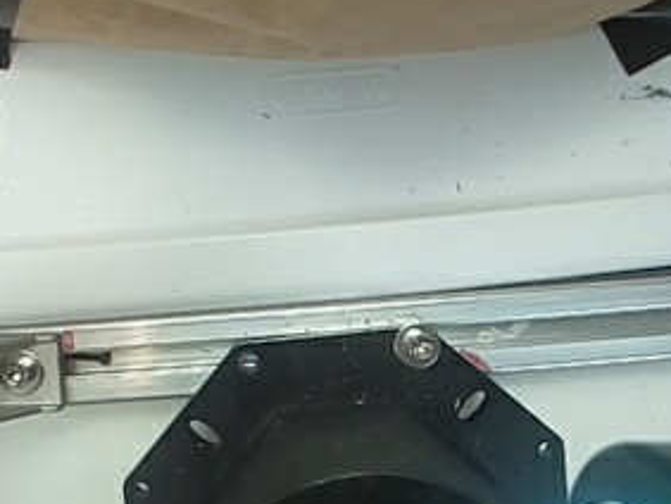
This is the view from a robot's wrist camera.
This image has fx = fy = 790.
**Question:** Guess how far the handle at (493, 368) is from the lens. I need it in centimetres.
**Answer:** not in the image

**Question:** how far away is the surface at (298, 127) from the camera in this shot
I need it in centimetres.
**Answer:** around 28.3 centimeters

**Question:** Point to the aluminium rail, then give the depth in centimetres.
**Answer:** (524, 331), 29.5 centimeters

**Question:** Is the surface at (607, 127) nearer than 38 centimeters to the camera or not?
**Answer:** yep

